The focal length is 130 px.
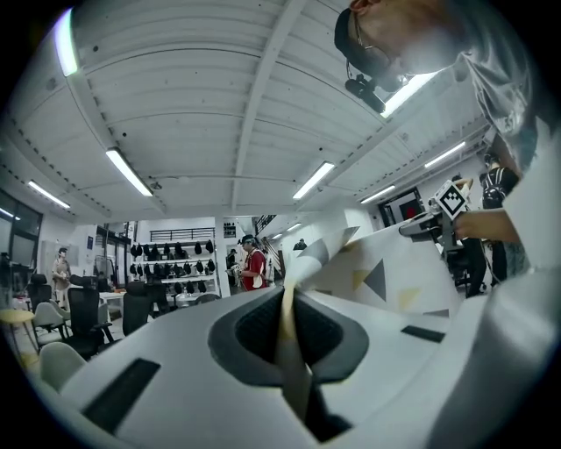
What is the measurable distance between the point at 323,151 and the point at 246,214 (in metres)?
2.601

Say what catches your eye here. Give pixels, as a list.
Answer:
- long ceiling lights [128,171]

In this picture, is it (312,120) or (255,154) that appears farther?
(255,154)

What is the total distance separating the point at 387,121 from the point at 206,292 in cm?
469.1

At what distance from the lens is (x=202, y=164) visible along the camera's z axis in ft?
6.217

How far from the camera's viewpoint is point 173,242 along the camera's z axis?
2346 mm

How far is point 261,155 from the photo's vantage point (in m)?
2.035

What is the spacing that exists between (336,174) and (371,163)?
0.944 meters

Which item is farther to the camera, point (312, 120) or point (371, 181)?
point (371, 181)

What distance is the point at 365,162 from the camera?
256.2 cm

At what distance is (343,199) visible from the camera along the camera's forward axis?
166.55 inches

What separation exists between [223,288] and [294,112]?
12.309 feet

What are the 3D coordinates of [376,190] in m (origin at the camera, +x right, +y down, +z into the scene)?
(3.081, -1.113, 3.757)

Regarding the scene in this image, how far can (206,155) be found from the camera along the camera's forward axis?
175.3cm

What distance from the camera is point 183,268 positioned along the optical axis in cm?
229.3

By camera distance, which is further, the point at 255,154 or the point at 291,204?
the point at 291,204

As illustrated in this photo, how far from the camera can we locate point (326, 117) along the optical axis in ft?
4.834

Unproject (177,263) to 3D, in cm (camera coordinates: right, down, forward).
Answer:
(-218.2, 81.1, 226.8)
